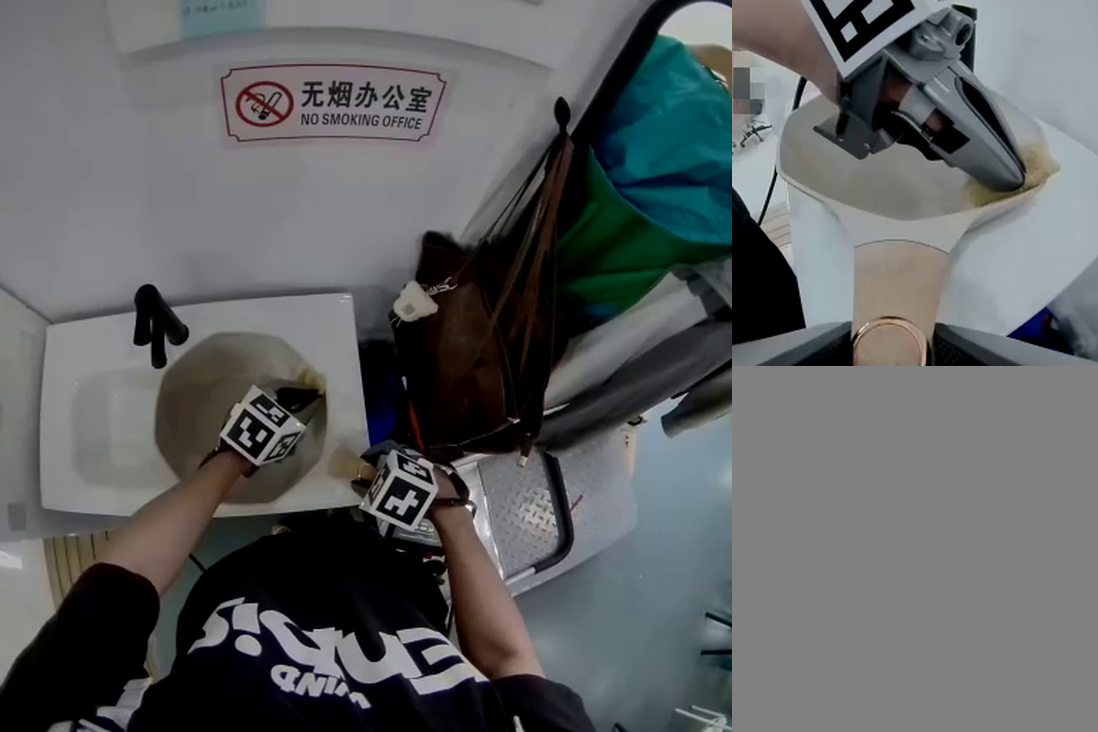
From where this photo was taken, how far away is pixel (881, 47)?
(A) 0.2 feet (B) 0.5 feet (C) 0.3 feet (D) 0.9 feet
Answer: (C)
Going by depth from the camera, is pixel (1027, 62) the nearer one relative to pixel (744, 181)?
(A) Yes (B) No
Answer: (A)
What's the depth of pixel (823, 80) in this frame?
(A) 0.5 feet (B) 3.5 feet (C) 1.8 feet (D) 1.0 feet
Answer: (A)
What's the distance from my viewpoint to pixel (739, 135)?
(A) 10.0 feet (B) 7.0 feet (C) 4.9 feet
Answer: (A)
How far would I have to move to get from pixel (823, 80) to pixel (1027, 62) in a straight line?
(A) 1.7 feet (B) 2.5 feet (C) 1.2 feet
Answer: (C)
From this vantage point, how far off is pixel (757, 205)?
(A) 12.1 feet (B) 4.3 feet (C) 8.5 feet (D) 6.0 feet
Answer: (D)
